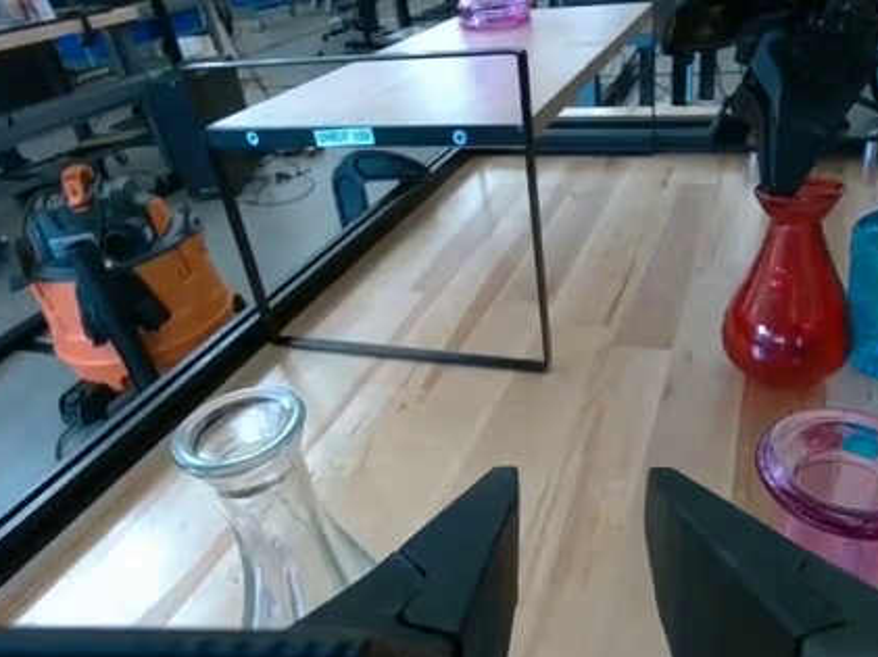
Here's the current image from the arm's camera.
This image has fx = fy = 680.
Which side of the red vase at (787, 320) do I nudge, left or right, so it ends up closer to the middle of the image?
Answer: Right.
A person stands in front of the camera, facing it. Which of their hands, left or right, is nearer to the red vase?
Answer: Left.
